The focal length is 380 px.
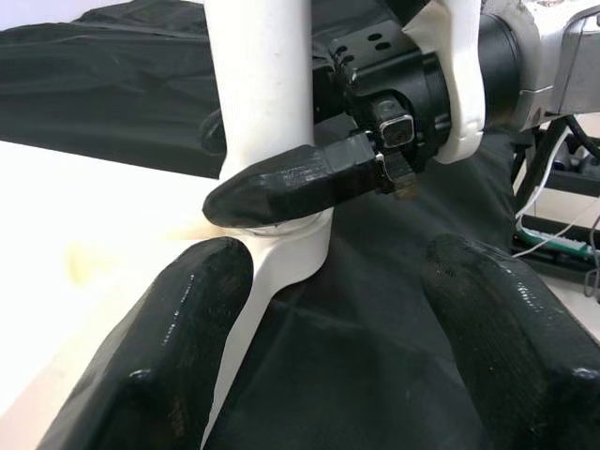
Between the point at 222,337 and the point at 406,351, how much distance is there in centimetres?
12.6

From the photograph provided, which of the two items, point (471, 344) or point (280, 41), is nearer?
point (471, 344)

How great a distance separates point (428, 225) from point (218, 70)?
159 millimetres

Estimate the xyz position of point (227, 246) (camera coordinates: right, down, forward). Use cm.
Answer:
(-1.8, 0.5, 9.4)

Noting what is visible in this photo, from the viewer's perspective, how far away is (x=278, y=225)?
16.0cm

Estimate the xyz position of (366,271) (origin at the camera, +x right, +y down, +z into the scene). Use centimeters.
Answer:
(3.7, 2.6, 21.7)

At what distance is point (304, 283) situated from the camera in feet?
0.69

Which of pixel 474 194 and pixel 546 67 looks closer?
pixel 546 67

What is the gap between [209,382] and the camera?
7.2cm

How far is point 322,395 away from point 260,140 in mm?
113

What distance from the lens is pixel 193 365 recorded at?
0.208ft

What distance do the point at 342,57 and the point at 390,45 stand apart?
1.9 cm

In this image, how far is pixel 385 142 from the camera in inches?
5.29

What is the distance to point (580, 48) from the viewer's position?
13.6 cm

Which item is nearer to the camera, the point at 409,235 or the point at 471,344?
the point at 471,344

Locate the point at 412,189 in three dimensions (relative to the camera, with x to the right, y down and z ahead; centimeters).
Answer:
(4.1, -1.4, 14.1)

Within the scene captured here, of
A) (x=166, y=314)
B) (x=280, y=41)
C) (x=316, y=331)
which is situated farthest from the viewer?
(x=316, y=331)

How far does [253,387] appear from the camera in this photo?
6.63 inches

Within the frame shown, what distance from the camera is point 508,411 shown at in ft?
0.21

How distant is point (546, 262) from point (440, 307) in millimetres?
904

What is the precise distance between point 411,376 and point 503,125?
119 mm

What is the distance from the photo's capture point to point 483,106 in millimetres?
136

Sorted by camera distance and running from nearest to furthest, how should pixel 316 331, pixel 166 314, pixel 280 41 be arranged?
pixel 166 314 < pixel 280 41 < pixel 316 331
